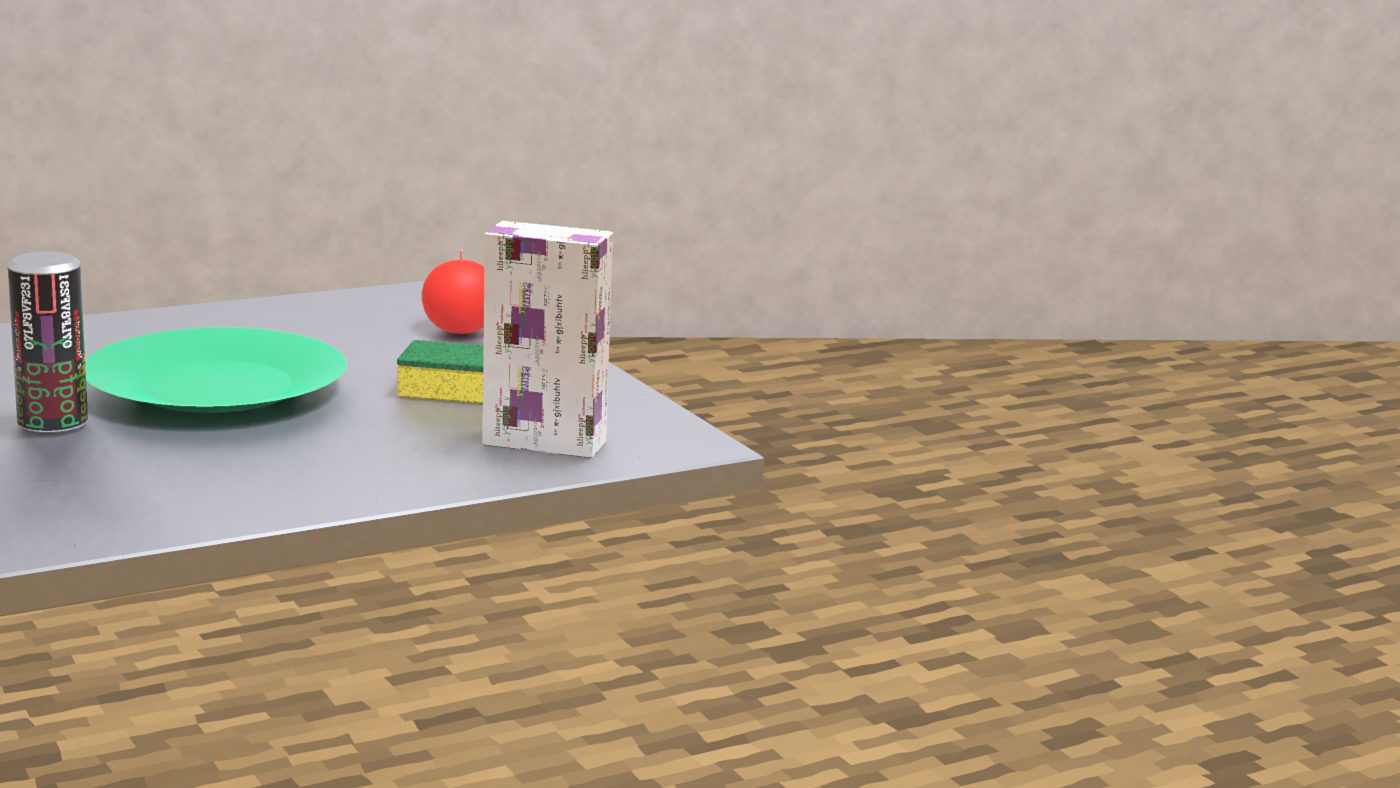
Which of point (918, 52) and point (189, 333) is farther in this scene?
point (918, 52)

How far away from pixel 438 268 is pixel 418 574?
1365mm

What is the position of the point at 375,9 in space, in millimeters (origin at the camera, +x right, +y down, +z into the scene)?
(-635, -752, 4143)

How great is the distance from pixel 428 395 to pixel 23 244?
2.713m

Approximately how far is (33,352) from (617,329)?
9.293ft

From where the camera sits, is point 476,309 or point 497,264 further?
point 476,309

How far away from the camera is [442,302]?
1.895 m

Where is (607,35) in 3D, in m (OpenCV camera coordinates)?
(-0.184, -0.714, 4.217)

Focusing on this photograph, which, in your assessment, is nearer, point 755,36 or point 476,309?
point 476,309

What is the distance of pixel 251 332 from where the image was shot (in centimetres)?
184.3

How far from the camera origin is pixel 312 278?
4.298 m

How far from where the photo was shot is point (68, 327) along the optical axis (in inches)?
63.32

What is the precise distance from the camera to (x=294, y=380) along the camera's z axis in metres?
1.766

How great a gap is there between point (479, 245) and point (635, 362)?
0.405 meters

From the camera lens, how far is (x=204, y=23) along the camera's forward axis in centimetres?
411.0

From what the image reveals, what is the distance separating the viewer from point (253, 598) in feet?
10.158

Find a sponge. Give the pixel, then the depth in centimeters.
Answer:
[441,371], 174.0 centimeters

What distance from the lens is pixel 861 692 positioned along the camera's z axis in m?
2.893

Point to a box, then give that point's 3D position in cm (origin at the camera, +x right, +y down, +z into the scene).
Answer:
(546, 338), at (-11.7, -4.2, 161.3)
